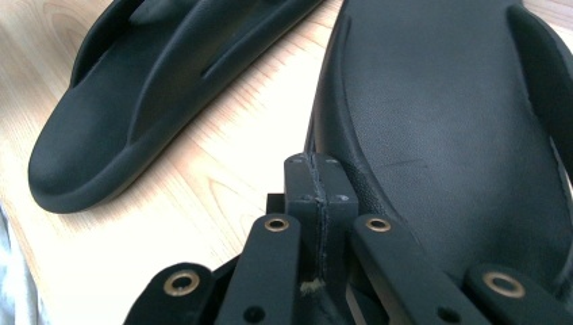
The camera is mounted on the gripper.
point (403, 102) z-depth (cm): 13.7
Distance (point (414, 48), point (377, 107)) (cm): 4.2
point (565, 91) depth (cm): 10.5
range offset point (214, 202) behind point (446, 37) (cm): 2.6
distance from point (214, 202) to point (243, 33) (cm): 10.3
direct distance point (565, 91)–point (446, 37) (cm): 6.0
